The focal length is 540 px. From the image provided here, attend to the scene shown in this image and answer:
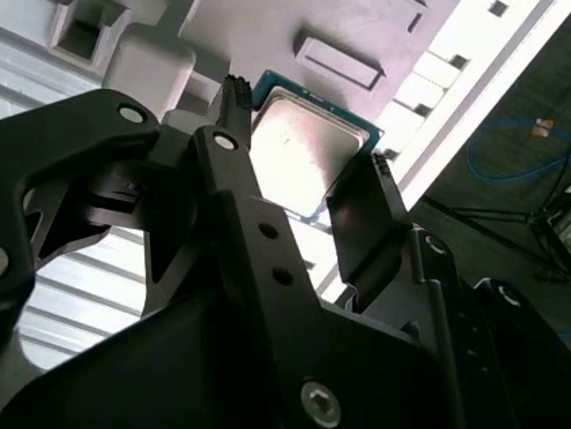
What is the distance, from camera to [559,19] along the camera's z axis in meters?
0.337

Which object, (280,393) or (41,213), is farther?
(41,213)

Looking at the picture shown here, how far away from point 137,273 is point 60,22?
0.763 feet

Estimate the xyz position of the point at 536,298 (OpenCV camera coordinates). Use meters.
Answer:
(0.778, 0.259, 1.706)

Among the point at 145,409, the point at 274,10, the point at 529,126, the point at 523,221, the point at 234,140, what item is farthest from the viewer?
the point at 523,221

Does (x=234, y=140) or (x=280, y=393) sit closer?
(x=280, y=393)

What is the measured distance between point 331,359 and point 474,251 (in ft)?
5.244

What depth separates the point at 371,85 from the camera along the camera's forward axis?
34.0 cm

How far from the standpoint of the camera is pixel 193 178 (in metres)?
0.103

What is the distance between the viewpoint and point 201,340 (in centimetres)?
7.4

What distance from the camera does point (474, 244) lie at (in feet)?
5.117

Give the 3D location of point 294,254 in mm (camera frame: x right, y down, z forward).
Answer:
(1, 6, 88)

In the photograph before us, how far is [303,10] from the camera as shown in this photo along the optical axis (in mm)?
320

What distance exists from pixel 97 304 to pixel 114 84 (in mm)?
319

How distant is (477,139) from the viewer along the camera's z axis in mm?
1366

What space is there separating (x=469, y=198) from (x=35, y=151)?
1493mm

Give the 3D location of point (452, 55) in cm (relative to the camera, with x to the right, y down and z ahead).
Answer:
(11.0, -10.5, 35.1)

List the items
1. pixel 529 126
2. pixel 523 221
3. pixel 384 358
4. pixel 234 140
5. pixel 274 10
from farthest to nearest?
pixel 523 221
pixel 529 126
pixel 274 10
pixel 234 140
pixel 384 358

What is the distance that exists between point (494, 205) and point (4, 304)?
155.2 cm

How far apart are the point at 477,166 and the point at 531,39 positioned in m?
1.123

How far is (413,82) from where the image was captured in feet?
1.182

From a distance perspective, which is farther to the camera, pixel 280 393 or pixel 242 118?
pixel 242 118

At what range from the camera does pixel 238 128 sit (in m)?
0.126
